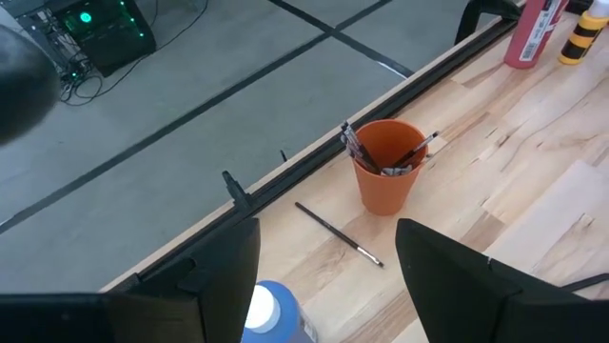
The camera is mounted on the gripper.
[request] Suppose the camera faces due south. Is the blue bottle at (278,324) on the west or east side of the orange plastic cup?
[reply] east
[request] After a horizontal flip of this photo, the gripper would be on which side of the orange plastic cup: right or left?
[reply] right
[request] Suppose a sound pulse were emitted from the camera. Which would it hit sooner, the orange plastic cup or the blue bottle at (278,324)?
[reply] the blue bottle
